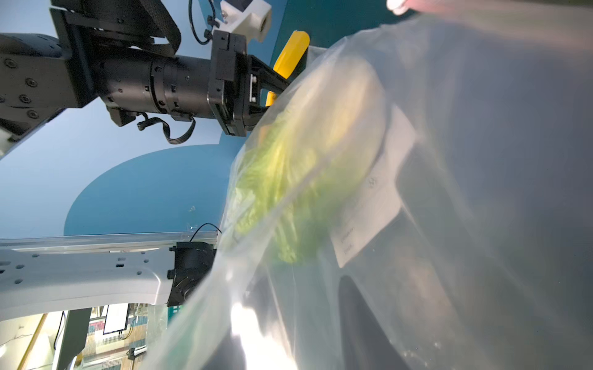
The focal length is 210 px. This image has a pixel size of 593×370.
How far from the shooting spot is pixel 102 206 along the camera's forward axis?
0.559 meters

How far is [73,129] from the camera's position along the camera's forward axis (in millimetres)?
449

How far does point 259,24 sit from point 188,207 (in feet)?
2.073

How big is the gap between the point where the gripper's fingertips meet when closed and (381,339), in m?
0.121

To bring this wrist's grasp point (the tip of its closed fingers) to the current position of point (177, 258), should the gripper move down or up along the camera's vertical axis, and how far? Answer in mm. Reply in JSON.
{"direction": "down", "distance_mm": 78}

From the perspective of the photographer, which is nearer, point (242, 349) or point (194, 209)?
point (242, 349)

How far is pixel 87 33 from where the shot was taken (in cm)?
15.9

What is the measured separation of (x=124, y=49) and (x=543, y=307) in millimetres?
325

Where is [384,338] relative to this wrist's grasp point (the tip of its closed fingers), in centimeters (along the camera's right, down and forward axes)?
(6.9, 7.0, 6.8)

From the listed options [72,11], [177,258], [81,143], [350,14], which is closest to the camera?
[72,11]

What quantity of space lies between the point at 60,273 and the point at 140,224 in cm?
43.7

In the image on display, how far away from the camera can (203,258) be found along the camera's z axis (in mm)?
359

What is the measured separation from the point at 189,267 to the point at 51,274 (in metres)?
0.150

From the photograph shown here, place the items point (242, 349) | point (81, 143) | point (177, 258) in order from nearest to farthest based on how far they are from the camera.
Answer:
point (242, 349) → point (177, 258) → point (81, 143)

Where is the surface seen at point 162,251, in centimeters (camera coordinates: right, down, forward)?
(-22.2, 11.9, 34.3)

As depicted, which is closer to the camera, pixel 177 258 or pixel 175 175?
pixel 177 258

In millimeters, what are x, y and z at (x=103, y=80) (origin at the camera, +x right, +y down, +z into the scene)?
(-166, -75, 177)

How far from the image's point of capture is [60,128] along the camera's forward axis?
17.32 inches

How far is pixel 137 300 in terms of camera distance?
0.958ft

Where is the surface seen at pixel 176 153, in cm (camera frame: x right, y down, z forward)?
(-32.7, -5.5, 56.6)

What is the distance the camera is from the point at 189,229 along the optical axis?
72.7cm

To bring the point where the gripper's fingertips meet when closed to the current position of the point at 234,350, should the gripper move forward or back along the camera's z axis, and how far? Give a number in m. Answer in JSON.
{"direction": "back", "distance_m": 0.036}

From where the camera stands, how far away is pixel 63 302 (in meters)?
0.254

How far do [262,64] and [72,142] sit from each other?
0.536 m

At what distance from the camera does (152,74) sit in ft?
0.587

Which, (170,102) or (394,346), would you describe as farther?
(170,102)
